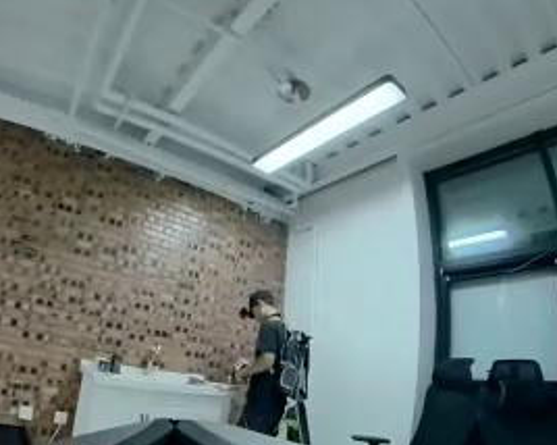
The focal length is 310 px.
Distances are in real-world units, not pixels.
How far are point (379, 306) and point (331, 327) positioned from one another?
0.451 metres

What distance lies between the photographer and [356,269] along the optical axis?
2.609 metres

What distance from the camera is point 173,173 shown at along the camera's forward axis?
2537 mm

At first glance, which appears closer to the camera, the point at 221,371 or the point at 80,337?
the point at 80,337

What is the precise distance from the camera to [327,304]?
268.9cm

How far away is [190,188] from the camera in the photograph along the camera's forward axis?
2.669 meters

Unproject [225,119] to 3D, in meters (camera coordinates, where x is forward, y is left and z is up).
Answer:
(2.540, 0.398, 0.845)

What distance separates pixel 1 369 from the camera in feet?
4.152

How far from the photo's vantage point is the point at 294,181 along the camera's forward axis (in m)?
2.930

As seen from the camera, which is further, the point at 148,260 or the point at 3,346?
the point at 148,260

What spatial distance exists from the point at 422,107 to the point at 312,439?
266.5 centimetres

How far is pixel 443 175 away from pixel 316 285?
4.598 feet

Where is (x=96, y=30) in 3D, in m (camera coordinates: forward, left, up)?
(1.359, 0.857, 1.059)

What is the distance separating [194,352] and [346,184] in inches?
77.96

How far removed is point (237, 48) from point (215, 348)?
7.237 feet

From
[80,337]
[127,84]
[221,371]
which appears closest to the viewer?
[80,337]

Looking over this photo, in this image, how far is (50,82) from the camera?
1952 millimetres

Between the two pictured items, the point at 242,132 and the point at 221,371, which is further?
the point at 242,132

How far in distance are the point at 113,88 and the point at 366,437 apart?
2920mm

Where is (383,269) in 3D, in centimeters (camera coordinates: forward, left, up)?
(243.4, -79.6, -33.3)

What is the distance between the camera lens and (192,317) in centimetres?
233.4

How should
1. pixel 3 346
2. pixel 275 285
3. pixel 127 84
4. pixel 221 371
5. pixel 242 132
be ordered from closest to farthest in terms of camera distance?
pixel 3 346 < pixel 127 84 < pixel 221 371 < pixel 242 132 < pixel 275 285

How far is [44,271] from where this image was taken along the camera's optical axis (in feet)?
5.392
